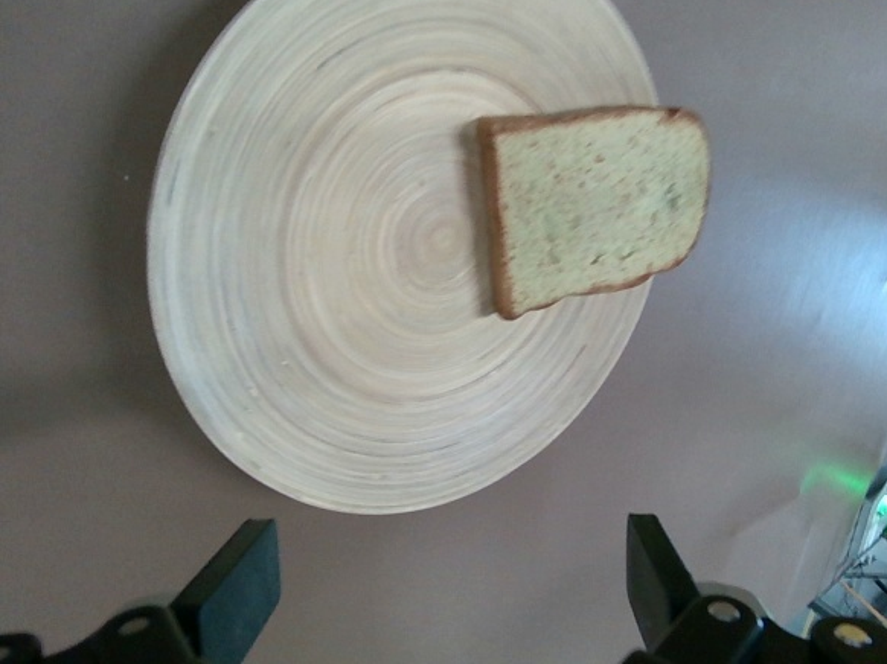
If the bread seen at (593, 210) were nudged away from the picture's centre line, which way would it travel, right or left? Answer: Right.
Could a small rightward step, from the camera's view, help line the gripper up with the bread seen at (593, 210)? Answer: Yes.
